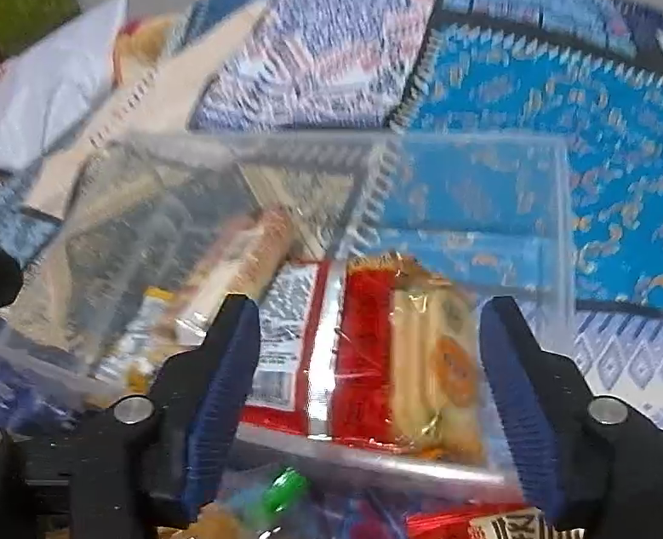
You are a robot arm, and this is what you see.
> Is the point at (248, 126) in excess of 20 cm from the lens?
yep
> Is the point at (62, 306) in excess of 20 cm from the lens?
yep
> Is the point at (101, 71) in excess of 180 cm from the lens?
nope
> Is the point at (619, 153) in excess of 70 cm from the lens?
nope
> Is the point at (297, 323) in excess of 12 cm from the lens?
yep
